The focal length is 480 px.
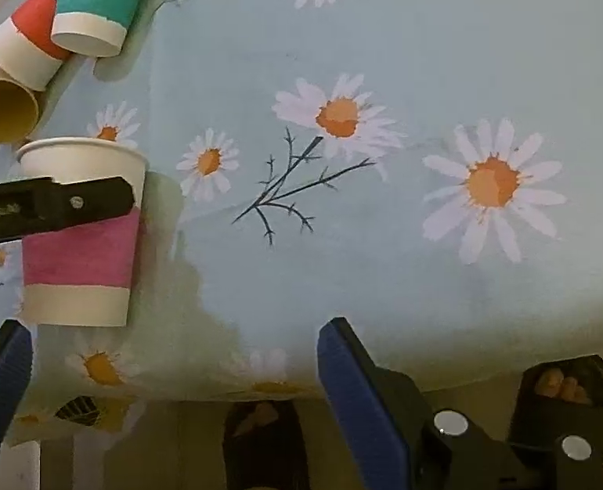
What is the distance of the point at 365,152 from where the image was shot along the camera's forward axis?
0.644 feet

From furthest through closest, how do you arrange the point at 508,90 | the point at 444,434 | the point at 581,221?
1. the point at 508,90
2. the point at 581,221
3. the point at 444,434

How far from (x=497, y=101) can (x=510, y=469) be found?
0.450 ft

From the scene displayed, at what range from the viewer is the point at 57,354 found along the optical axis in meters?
0.271

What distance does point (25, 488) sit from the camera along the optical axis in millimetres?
739

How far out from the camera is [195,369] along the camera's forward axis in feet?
0.717

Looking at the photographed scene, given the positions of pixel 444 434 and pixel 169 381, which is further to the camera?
pixel 169 381

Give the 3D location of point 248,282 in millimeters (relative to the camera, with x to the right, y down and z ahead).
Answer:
(-23, 17, 212)

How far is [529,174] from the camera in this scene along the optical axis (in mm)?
159

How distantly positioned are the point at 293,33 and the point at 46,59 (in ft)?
0.765

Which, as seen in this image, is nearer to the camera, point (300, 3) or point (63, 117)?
point (300, 3)

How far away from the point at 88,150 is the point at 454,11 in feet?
0.604

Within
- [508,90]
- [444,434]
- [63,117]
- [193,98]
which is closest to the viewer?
[444,434]

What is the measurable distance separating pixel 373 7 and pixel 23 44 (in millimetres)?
284

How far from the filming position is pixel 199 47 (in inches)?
10.60

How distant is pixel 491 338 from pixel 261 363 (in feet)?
0.314

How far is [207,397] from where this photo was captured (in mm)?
240

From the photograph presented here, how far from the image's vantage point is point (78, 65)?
1.146 ft

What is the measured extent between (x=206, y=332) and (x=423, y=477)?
15.8cm

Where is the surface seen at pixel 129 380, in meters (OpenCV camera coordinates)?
(-0.090, 0.076, 0.243)

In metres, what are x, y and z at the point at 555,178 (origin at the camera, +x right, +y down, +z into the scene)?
(0.093, -0.021, 0.153)

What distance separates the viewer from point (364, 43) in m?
0.208

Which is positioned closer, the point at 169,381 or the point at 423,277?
the point at 423,277
